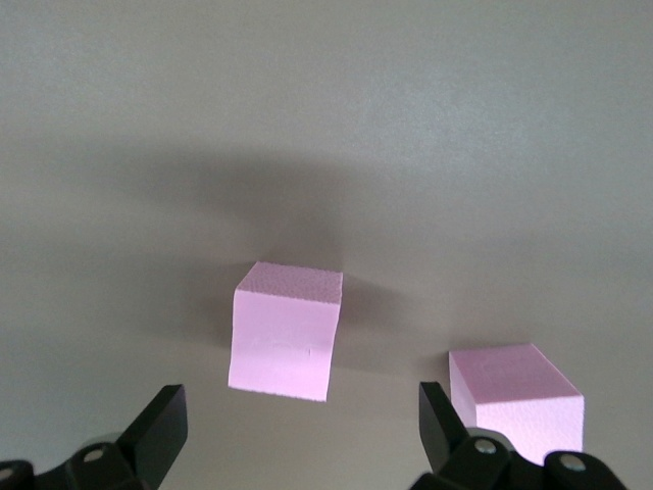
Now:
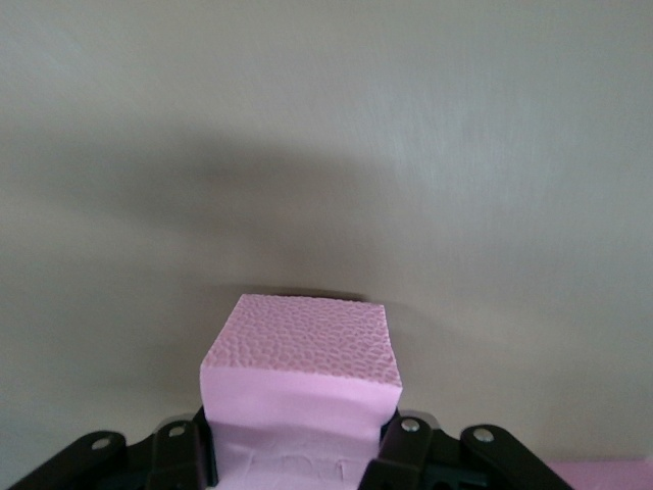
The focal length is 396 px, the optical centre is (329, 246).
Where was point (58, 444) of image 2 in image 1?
[116, 350]
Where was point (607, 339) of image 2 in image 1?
[492, 251]
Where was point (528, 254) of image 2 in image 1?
[426, 192]
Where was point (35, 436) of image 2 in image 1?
[100, 344]
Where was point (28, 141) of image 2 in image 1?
[82, 141]
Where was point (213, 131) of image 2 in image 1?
[201, 123]
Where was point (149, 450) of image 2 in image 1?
on the gripper
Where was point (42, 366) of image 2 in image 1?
[101, 295]
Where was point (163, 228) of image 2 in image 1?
[174, 192]
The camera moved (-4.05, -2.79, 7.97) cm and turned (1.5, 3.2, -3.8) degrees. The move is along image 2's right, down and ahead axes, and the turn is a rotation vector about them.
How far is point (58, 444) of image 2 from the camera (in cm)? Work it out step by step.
In image 1: (116, 350)
Lens distortion: small
Corrected for the turn = (116, 350) rotated by (-1.5, -3.2, 3.8) degrees = (78, 349)
Shift in y = 349 - 444 = -95 px
Pixels from centre = 349 - 246 = 103 px
Depth = (focal length · move down - pixels from centre · move ahead) / shift = (396 · (-2.79) - 103 · 7.97) / (-95) = (-1104.84 - 820.91) / (-95) = -1925.75 / (-95) = 20.3 cm
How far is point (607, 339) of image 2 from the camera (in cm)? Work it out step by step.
In image 1: (492, 251)
Lens distortion: small
Corrected for the turn = (492, 251) rotated by (-1.5, -3.2, 3.8) degrees = (466, 271)
Shift in x = 466 - 607 = -141 px
Pixels from centre = 466 - 329 = 137 px
Depth = (focal length · move right - pixels from centre · move ahead) / shift = (396 · (-4.05) - 137 · 7.97) / (-141) = (-1603.8 - 1091.89) / (-141) = -2695.69 / (-141) = 19.1 cm
